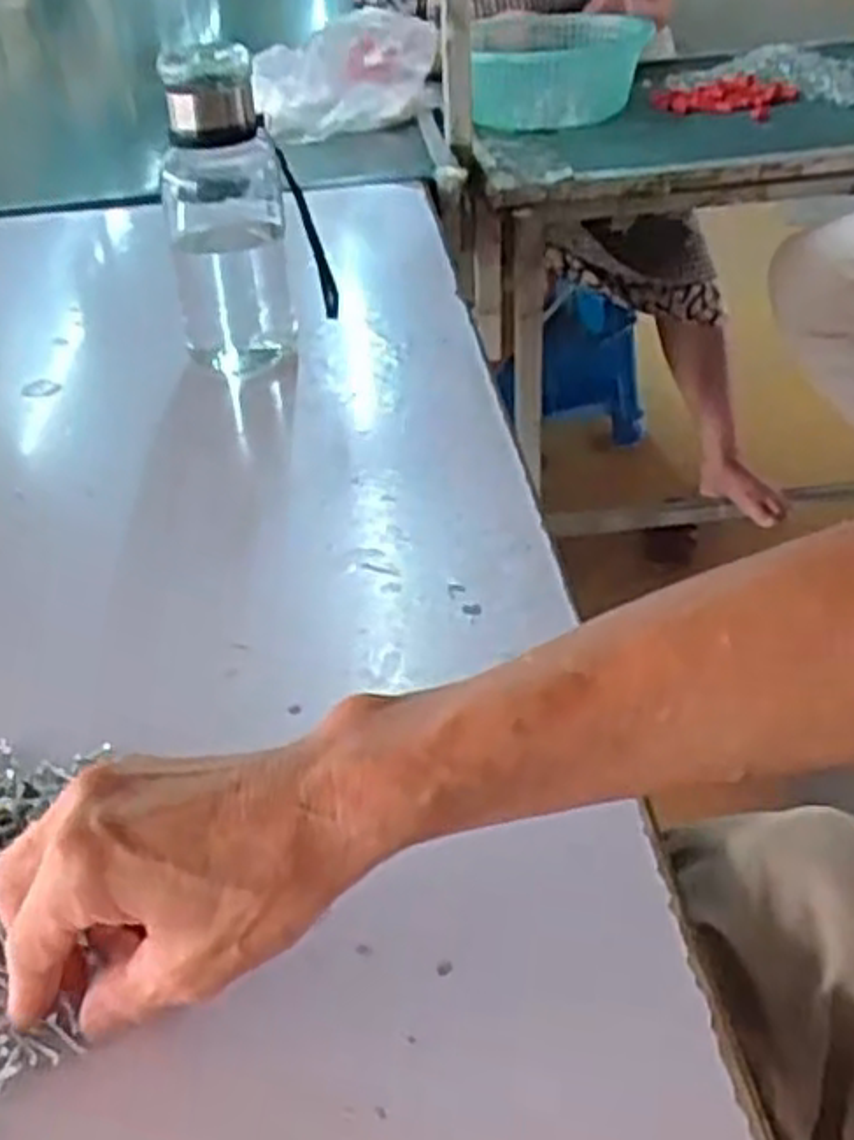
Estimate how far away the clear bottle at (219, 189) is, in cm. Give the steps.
Opposite edges: (205, 44), (242, 374)
True size ~ 24.8 cm
Size in the image = sqrt((242 - 205)**2 + (374 - 44)**2) = 332 px
Focal length ~ 1120 px
Distance = focal length * true size / size in the image = 1120 * 24.8 / 332 = 83.7 cm
